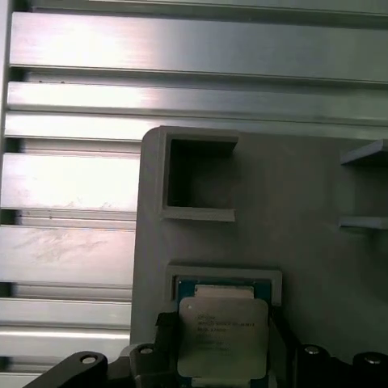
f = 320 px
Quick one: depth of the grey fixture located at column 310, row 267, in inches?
6.6
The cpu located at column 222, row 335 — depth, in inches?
5.8
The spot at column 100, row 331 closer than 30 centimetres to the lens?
yes
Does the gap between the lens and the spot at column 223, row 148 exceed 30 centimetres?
no
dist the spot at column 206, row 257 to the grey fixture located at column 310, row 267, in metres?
0.056
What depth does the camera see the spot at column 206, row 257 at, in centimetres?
16.9
